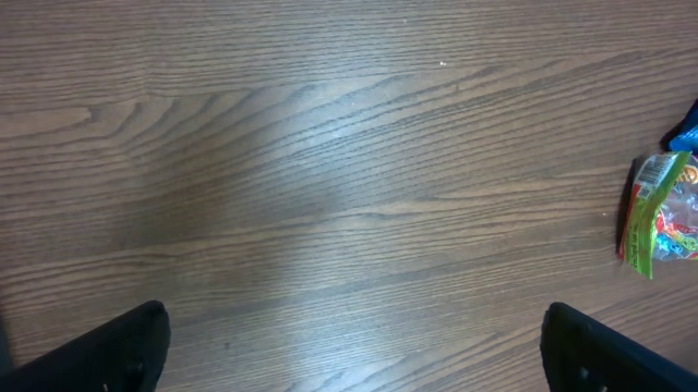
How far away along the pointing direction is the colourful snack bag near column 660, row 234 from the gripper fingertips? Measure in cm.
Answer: 25.7 centimetres
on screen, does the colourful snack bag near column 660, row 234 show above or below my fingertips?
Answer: above
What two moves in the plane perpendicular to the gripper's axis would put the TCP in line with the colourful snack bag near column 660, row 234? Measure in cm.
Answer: right 33.9 centimetres; down 13.3 centimetres
